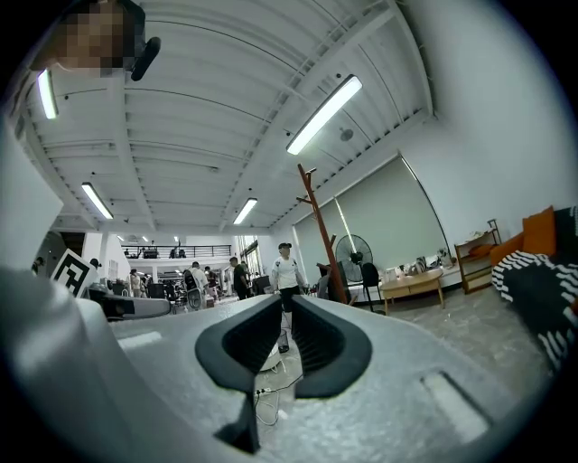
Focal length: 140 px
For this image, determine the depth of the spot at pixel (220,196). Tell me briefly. Relative to the camera, the spot at pixel (220,196) sits at a depth of 2.77 m.
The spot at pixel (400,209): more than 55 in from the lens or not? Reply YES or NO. YES
